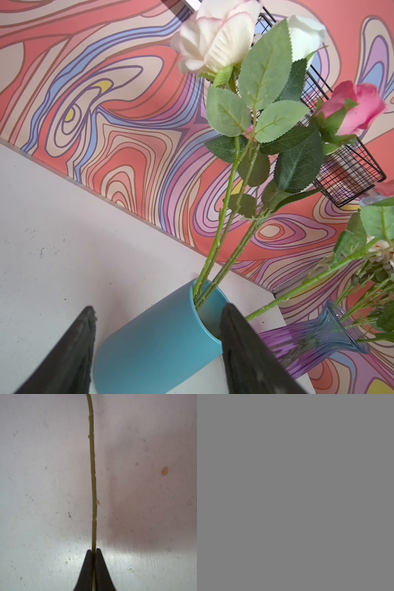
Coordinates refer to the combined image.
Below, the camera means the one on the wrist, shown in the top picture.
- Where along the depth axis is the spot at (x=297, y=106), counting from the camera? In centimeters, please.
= 22.1
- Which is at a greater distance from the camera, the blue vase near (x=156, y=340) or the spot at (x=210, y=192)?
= spot at (x=210, y=192)
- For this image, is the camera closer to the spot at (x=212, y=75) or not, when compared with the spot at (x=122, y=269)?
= yes
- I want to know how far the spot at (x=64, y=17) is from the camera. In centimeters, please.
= 37.8
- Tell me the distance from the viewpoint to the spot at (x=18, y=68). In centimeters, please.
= 39.9
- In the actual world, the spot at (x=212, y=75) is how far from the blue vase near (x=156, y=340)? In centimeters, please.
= 26.9
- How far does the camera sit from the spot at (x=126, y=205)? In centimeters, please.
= 62.5
